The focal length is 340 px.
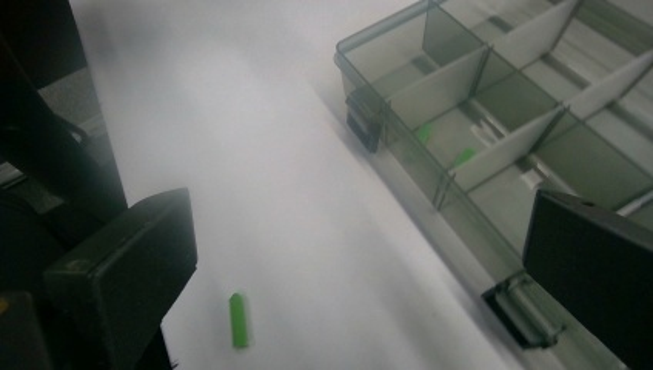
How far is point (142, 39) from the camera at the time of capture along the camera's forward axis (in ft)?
0.912

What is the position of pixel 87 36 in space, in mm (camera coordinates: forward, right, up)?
(291, -209, 130)

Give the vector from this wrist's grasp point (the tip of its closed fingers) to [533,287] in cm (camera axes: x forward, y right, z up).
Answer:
(0.7, 6.6, -3.0)

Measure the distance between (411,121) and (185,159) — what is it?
0.145 metres

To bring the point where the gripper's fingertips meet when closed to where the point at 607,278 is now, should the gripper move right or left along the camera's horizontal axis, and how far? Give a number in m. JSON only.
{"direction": "right", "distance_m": 0.047}

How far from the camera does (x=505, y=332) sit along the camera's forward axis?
0.150 meters

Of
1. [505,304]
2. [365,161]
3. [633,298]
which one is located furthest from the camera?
[365,161]

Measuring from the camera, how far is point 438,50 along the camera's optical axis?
20.9 cm

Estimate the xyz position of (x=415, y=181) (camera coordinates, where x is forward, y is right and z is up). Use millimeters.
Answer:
(182, 48, 2)

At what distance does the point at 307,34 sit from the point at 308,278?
0.181 metres

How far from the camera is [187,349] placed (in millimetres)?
166

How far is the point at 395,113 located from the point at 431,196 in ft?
0.153

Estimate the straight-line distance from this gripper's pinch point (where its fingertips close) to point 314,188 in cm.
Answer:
8.4

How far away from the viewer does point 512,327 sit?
0.139 metres

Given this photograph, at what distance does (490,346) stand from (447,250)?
0.046 metres

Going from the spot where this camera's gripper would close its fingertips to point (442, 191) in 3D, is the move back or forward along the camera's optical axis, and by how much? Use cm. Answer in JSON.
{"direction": "forward", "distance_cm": 4.1}

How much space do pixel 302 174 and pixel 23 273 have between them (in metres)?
0.166

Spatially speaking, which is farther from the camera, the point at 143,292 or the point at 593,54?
the point at 593,54

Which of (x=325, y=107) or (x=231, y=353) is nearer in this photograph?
(x=231, y=353)

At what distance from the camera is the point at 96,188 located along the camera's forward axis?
0.322 m

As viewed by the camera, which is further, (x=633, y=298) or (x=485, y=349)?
(x=485, y=349)

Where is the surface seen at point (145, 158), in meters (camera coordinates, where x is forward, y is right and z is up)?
(0.224, -0.121, 0.018)

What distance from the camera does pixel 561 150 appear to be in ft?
0.531

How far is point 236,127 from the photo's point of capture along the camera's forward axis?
0.224 meters

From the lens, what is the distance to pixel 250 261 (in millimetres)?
182

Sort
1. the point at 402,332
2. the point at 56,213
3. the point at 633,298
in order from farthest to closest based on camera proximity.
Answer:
1. the point at 56,213
2. the point at 402,332
3. the point at 633,298

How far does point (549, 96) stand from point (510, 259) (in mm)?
81
